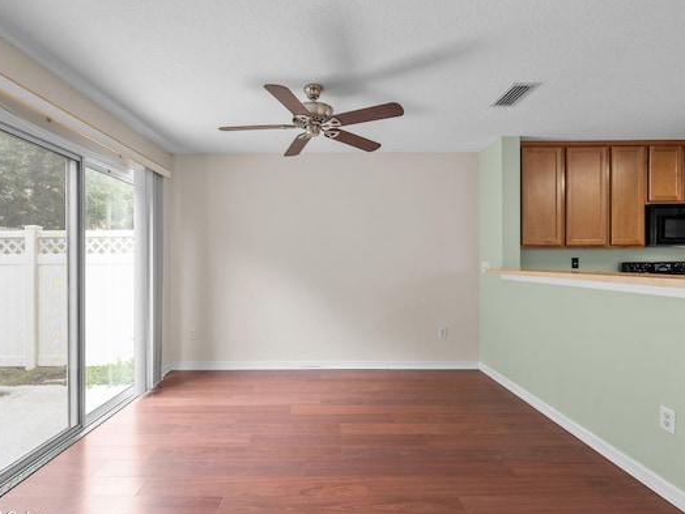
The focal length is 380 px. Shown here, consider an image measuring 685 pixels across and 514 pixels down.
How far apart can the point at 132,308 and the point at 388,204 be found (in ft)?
9.11

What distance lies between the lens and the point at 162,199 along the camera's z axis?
12.1 ft

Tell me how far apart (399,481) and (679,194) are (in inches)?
161

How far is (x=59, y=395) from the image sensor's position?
94.7 inches

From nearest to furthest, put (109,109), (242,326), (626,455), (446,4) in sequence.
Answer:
(446,4), (626,455), (109,109), (242,326)

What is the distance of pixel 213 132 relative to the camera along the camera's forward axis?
3.40m

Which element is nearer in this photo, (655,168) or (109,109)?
(109,109)

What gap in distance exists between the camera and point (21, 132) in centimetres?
206

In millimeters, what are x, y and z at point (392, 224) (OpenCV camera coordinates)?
(537, -355, 4193)

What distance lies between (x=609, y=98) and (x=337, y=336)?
3103 millimetres

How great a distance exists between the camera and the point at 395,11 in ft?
5.96

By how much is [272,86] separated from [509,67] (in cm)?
146

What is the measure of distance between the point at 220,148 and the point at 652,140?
14.3 ft

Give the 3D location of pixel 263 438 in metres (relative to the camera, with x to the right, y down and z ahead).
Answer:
(-0.54, 1.22, 2.50)

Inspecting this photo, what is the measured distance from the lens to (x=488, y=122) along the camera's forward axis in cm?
334

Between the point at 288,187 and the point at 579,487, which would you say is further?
the point at 288,187

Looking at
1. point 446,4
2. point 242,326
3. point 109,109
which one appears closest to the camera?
point 446,4

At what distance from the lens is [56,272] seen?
2.39 meters

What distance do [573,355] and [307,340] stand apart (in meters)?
2.43

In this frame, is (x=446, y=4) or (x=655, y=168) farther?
(x=655, y=168)

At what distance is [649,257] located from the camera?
168 inches

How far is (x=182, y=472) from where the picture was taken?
2078 mm

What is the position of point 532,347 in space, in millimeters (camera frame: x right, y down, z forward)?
(1554, 745, 3204)
